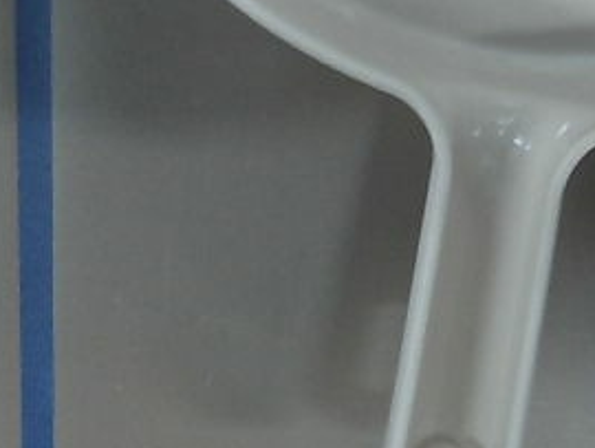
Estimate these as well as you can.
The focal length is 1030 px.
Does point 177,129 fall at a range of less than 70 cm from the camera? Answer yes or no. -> Yes
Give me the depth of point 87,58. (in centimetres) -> 29.8 cm
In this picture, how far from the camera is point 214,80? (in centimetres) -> 29.6 cm
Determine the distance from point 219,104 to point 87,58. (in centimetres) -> 3.8 cm
